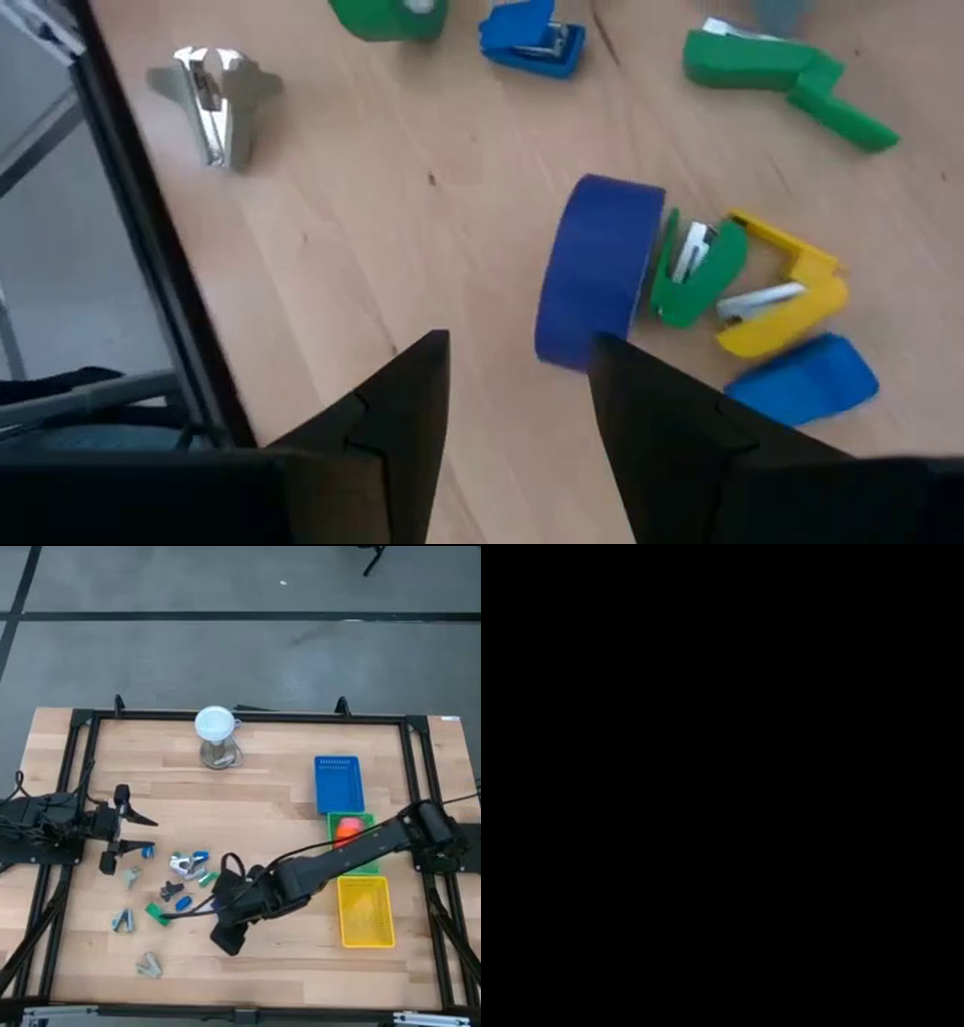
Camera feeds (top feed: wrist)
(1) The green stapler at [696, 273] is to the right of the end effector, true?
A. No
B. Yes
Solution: B
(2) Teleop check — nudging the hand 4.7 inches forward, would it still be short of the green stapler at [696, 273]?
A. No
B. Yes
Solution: A
